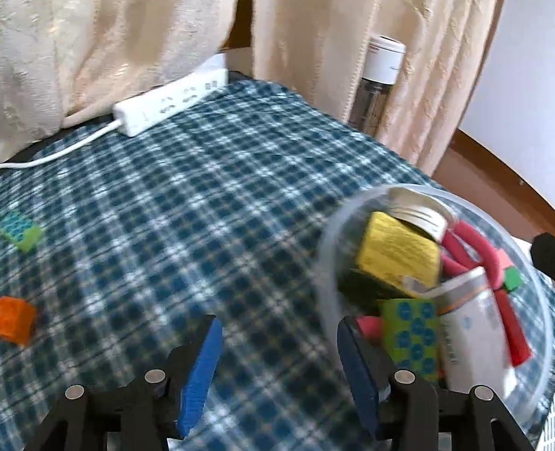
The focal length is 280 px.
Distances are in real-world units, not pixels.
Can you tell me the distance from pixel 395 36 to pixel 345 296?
78.7cm

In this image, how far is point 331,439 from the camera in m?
0.127

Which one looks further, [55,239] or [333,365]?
[55,239]

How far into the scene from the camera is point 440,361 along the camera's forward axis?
0.137 meters

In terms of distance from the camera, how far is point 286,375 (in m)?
0.154

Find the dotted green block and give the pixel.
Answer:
[409,333]

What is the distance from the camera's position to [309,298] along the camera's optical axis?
7.52 inches

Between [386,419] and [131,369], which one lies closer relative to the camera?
[386,419]

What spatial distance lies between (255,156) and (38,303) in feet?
0.831

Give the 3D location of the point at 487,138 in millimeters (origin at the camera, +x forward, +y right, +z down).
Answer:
(1832, 1763, -780)

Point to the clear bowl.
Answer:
[325, 258]

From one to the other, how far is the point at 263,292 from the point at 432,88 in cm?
113.7

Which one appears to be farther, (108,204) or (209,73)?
(209,73)

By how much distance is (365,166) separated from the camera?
1.012 feet

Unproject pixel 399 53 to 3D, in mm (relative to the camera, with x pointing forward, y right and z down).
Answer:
(476, 254, -367)

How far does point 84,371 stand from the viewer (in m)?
0.134

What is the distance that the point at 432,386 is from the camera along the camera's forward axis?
6.4cm

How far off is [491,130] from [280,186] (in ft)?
8.063

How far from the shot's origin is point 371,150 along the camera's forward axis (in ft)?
1.091
